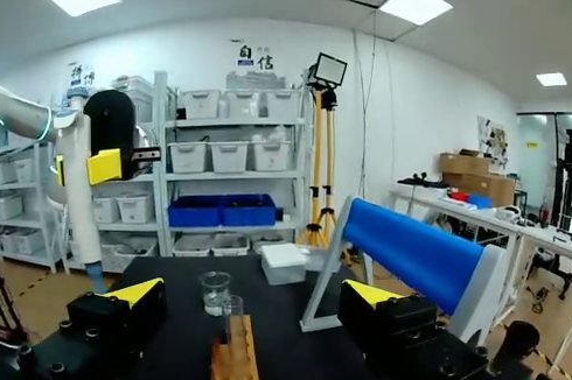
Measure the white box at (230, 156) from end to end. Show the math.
Physical size: about 25.1 cm
Opposite edges: (213, 156), (246, 156)
Apparent size = 246 - 213 = 33 px
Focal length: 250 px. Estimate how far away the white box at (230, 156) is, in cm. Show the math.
Depth = focal length * physical size / apparent size = 250 * 25.1 / 33 = 190.2 cm
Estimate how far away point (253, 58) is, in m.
2.249
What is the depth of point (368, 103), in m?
2.436
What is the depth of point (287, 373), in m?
0.323
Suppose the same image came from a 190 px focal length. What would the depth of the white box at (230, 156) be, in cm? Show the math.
Depth = focal length * physical size / apparent size = 190 * 25.1 / 33 = 144.5 cm
